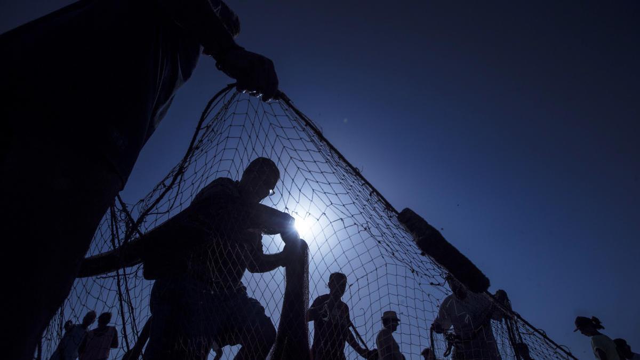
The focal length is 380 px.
Depth of the silhouetted person located at <209, 267> from the viewer?
A: 2.13 m B: 3.93 m C: 0.63 m D: 1.16 m
A: 2.13 m
